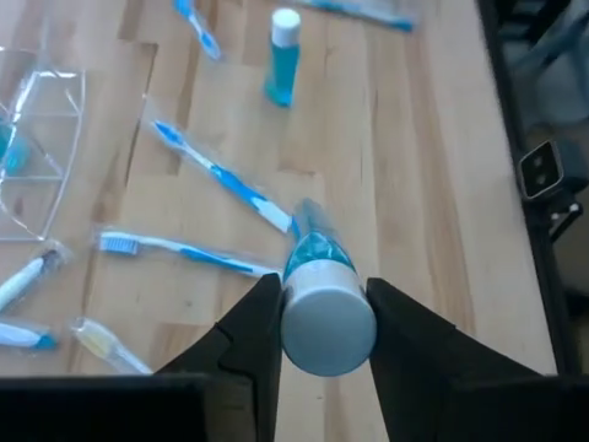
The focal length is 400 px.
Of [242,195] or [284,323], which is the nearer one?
[284,323]

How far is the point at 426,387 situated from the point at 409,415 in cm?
1.1

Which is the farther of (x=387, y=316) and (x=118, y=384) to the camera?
(x=387, y=316)

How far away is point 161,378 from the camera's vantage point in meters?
0.04

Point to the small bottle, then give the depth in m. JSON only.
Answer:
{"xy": [318, 289], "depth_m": 0.086}

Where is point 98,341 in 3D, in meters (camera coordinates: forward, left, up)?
(0.282, 0.142, -0.087)

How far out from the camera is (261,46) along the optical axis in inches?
16.68

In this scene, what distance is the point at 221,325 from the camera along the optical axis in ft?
0.25

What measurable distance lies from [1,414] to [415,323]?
0.216 feet

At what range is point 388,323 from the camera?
82 mm

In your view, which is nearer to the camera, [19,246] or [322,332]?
[322,332]

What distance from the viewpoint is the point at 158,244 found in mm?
319

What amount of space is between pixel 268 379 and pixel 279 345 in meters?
0.01

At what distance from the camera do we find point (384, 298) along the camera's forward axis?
0.09 m

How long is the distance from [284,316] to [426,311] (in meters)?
0.03

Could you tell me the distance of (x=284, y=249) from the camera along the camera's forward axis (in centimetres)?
33.3

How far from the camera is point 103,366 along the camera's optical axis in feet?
0.92

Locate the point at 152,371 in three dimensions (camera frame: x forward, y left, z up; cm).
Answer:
(27.8, 10.1, -10.7)
